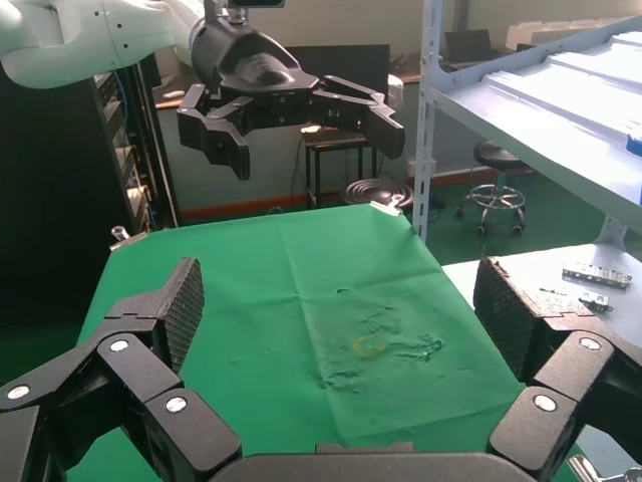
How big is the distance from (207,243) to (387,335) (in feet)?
1.310

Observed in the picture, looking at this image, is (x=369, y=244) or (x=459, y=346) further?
(x=369, y=244)

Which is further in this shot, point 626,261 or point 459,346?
point 626,261

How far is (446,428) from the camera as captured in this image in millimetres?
472

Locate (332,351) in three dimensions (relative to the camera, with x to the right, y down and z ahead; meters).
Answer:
(0.015, 0.146, 0.574)

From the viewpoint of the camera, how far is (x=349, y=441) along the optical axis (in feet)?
1.518

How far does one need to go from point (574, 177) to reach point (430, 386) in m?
0.278

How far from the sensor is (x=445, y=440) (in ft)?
1.509

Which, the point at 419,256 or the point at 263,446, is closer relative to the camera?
the point at 263,446

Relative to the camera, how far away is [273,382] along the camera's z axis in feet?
1.760

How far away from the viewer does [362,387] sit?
1.717ft

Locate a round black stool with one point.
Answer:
[492,160]

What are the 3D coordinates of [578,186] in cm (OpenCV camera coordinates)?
(23.9, -5.1, 40.7)

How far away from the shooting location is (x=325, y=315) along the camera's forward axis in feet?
2.079

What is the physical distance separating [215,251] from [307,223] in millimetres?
187

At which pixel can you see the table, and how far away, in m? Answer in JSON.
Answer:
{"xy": [290, 302], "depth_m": 0.664}

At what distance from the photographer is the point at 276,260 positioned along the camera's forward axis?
0.761 metres

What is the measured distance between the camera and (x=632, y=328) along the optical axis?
2.236 ft

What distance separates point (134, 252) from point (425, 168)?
1.809ft
